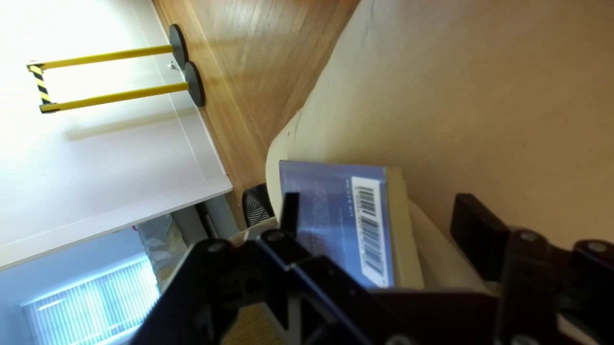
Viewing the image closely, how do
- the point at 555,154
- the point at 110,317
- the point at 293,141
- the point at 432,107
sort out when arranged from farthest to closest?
the point at 110,317
the point at 293,141
the point at 432,107
the point at 555,154

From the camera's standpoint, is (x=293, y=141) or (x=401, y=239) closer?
(x=401, y=239)

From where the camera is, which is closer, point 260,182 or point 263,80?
point 263,80

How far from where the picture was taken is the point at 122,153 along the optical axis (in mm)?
2666

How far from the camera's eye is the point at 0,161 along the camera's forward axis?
92.67 inches

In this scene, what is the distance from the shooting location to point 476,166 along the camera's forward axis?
0.588 feet

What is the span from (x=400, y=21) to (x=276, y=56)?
5.262 feet

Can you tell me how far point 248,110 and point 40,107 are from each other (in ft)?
5.12

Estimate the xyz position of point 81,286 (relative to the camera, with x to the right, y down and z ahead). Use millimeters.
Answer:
(-2339, 1159, 3621)

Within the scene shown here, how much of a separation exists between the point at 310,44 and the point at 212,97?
140.5 centimetres

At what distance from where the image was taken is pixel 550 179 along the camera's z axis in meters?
0.16

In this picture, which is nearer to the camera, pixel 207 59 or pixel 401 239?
pixel 401 239

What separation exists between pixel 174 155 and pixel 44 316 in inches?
89.39

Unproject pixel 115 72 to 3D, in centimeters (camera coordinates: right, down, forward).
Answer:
(-151.9, -79.5, 276.5)

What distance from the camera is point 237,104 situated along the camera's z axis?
230.4 centimetres

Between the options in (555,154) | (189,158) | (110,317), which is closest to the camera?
(555,154)

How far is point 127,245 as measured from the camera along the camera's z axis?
149.36 inches

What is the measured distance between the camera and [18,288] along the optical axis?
340.3 centimetres

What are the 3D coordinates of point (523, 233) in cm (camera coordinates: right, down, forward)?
(7.4, 2.1, 12.1)

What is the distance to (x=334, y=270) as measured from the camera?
0.10 m

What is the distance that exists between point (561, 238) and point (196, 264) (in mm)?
157

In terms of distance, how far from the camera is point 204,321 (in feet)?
0.28

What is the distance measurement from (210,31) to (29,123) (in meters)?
1.45
